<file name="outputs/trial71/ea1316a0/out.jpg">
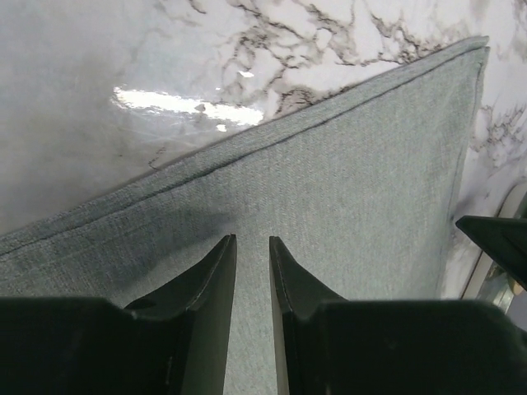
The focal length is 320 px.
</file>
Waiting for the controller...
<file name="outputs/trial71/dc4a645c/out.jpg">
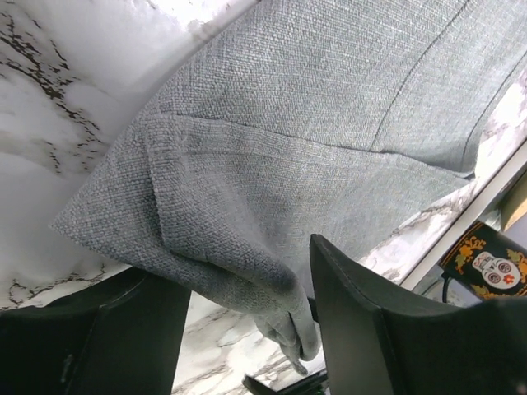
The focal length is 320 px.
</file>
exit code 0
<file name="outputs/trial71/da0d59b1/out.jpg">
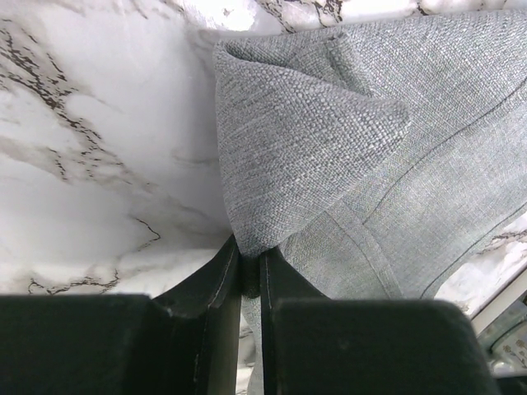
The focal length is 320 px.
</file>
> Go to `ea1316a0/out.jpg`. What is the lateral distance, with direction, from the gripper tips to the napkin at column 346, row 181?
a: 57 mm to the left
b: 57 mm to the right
b
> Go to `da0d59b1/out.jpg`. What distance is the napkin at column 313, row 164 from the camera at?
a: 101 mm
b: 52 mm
a
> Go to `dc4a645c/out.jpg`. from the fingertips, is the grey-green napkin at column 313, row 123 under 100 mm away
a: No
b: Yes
b
